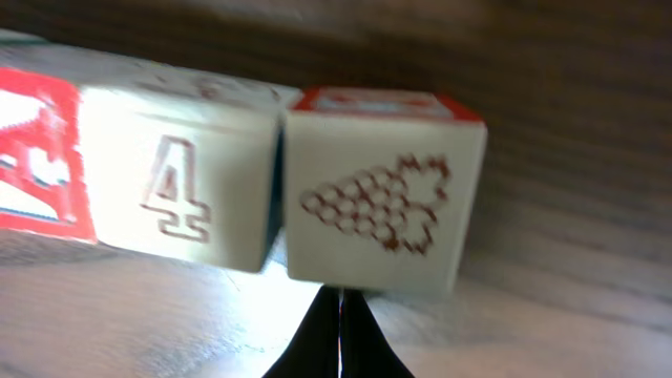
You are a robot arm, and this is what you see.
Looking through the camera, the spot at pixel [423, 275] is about 58 millimetres away.
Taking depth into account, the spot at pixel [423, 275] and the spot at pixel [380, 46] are 47 millimetres apart.
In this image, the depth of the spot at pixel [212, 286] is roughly 101 millimetres.
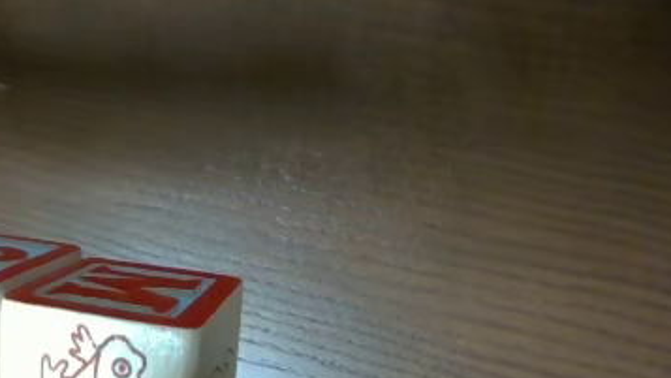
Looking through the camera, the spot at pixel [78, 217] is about 201 millimetres away.
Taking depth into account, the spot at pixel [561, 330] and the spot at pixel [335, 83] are 103 millimetres apart.
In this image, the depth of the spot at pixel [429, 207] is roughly 199 millimetres.
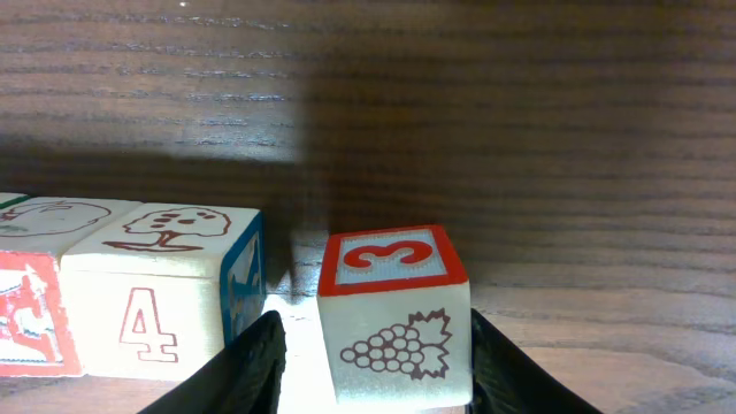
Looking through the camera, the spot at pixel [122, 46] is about 84 millimetres away.
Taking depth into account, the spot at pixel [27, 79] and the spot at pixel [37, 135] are 13 millimetres apart.
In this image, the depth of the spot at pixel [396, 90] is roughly 87 millimetres.
